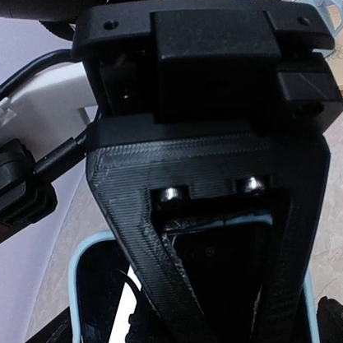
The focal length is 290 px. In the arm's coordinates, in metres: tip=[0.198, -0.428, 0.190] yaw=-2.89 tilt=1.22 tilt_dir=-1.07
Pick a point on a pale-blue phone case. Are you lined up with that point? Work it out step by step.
Pale-blue phone case: pixel (91, 303)
Going straight down, the gripper lands at: (201, 320)
Gap right in the image ~ -0.019 m
Gap up in the image ~ 0.000 m
Image right, in the arm's axes = (cos(yaw), sin(yaw)) = (cos(-2.89), sin(-2.89)) = (-0.969, -0.249)
Image up, in the arm's axes = (-sin(yaw), cos(yaw)) = (0.249, -0.969)
Move = gap right * image right + gap up * image up = -0.019 * (-0.969, -0.249) + 0.000 * (0.249, -0.969) = (0.018, 0.005) m
Goal = tip + move = (0.198, -0.428) + (0.018, 0.005) = (0.216, -0.423) m
Distance to move = sqrt(0.018**2 + 0.005**2) = 0.019 m
Lined up (within 0.02 m)? 0.019 < 0.02, so yes
